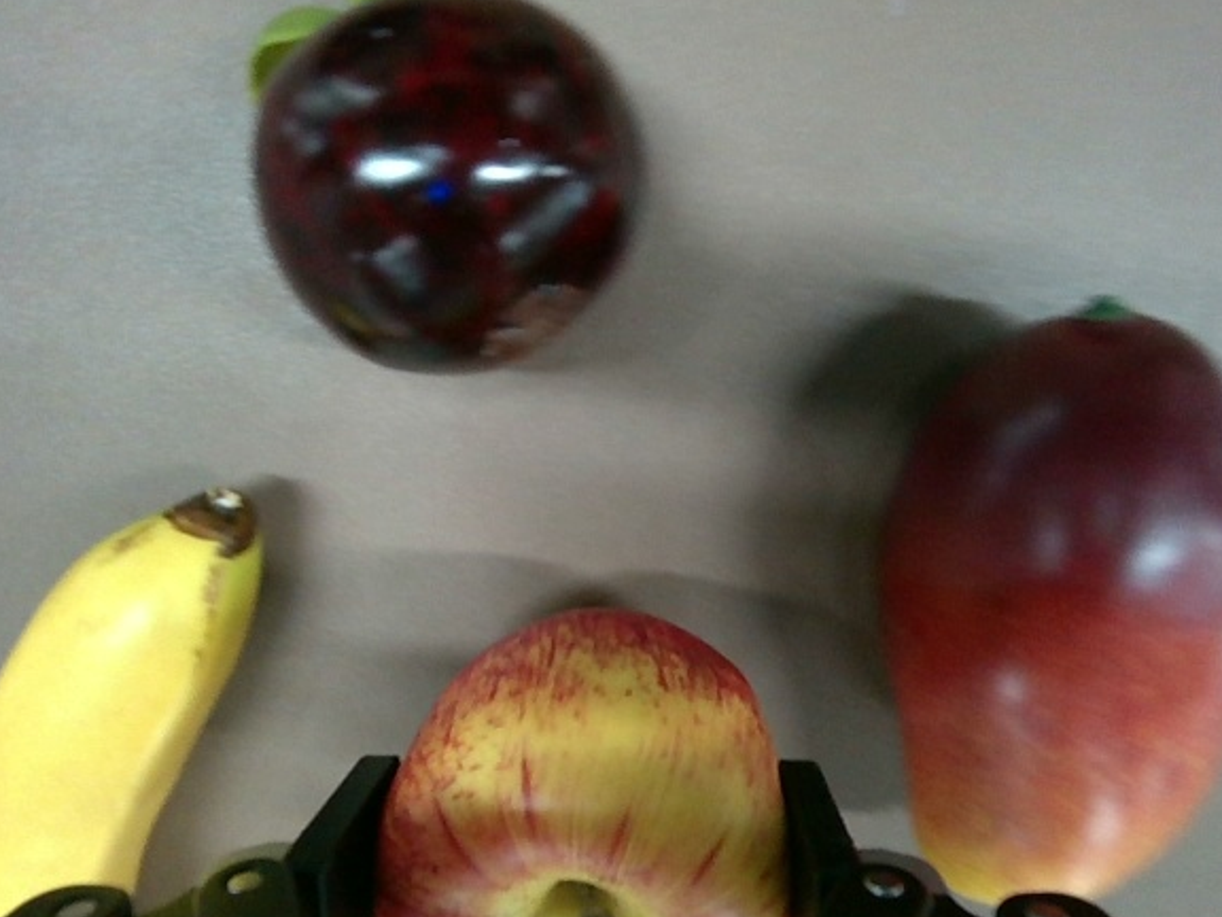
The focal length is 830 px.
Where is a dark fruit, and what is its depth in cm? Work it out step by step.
Position in the image: (446, 168)
Edge pixels: (255, 180), (641, 180)
Size in the image = 641 - 255 = 386 px
True size ≈ 5.8 cm
Depth = focal length · true size / size in the image = 830 · 5.8 / 386 = 12.5 cm
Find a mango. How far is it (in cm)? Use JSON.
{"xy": [1070, 608], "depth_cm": 13.3}
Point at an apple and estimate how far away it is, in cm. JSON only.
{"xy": [578, 807], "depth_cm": 12.5}
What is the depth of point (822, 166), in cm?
16.5
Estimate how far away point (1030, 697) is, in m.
0.140
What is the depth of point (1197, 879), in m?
0.219
